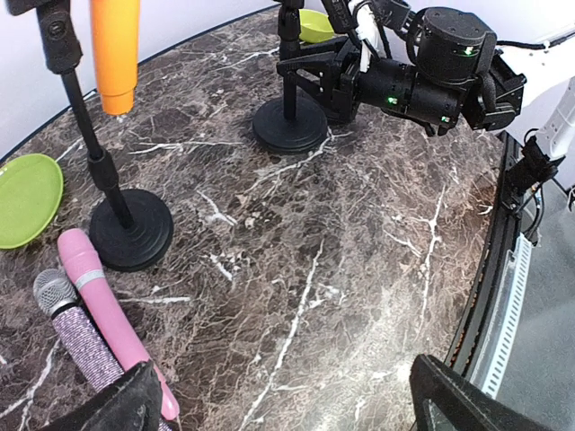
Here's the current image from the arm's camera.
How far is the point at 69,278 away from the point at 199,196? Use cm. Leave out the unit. 19.7
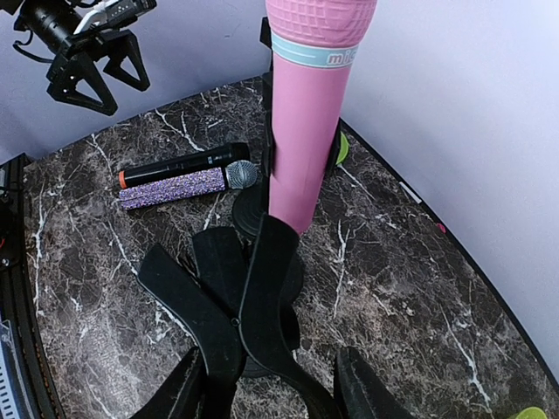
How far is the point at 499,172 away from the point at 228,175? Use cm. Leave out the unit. 45.3
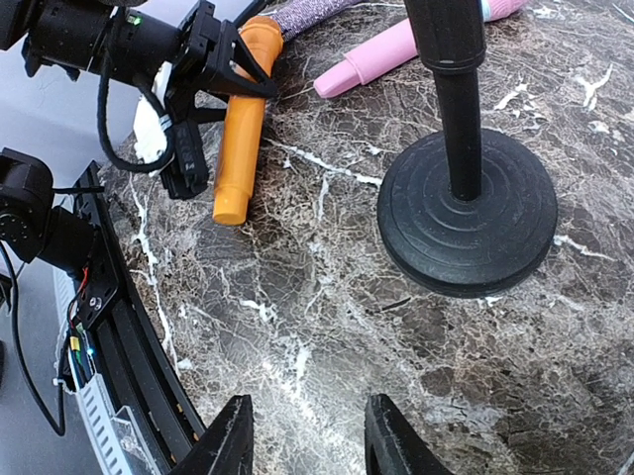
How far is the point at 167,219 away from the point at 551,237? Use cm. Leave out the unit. 30.4
